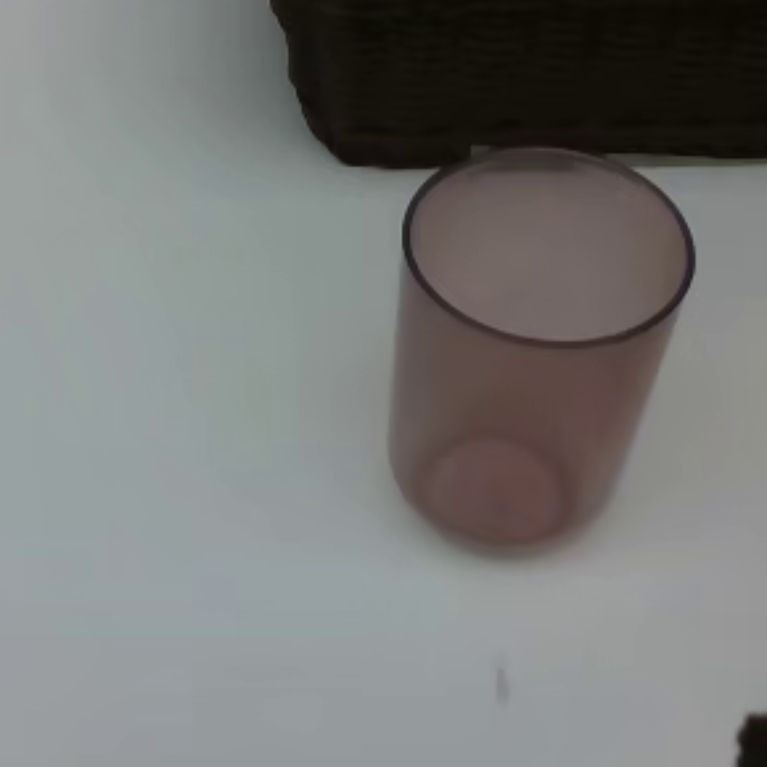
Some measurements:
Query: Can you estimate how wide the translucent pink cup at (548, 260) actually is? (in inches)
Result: 2.5 inches
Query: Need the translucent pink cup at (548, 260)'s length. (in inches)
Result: 4.1 inches
